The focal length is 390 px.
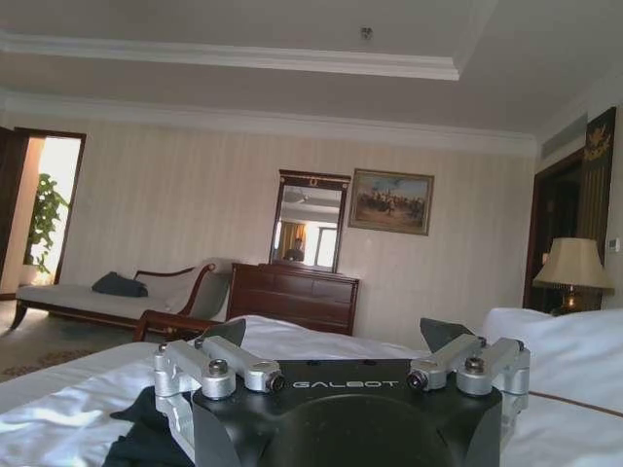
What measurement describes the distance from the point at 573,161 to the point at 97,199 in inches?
172.60

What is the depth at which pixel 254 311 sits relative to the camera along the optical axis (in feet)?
10.938

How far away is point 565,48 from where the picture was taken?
2.305 m

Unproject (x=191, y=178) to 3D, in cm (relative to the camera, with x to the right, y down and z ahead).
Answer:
(-122.9, -60.3, 396.5)

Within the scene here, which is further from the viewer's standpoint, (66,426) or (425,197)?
(425,197)

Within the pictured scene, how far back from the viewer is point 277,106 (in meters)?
3.679

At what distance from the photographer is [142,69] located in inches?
129.13

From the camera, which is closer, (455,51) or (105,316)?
(455,51)

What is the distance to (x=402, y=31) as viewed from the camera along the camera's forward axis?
2534mm

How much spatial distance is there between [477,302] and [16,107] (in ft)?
17.167

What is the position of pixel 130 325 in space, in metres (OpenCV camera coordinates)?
(-1.500, 0.741, 3.204)

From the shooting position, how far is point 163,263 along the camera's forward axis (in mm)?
3916

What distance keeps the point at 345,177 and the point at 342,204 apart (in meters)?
0.263

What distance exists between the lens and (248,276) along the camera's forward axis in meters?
3.369

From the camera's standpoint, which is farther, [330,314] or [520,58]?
[330,314]

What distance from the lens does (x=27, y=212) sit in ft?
14.512

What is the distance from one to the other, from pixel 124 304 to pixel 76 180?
168.5 cm

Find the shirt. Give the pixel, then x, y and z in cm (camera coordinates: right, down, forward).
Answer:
(145, 432), at (-22.3, 26.5, 51.7)
